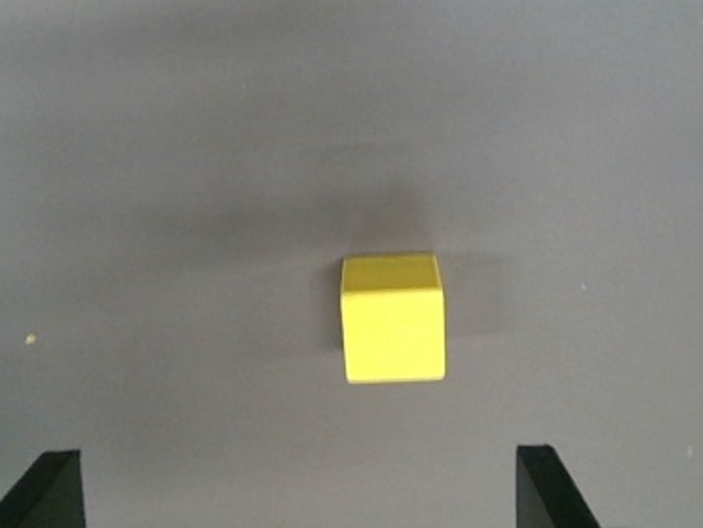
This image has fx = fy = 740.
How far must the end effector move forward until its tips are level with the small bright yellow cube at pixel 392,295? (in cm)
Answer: about 19.1 centimeters
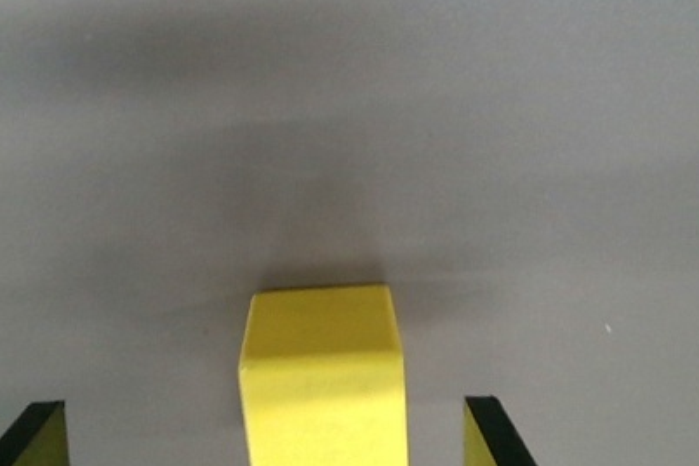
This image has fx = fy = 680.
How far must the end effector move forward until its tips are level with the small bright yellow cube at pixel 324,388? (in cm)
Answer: about 3.5 centimeters
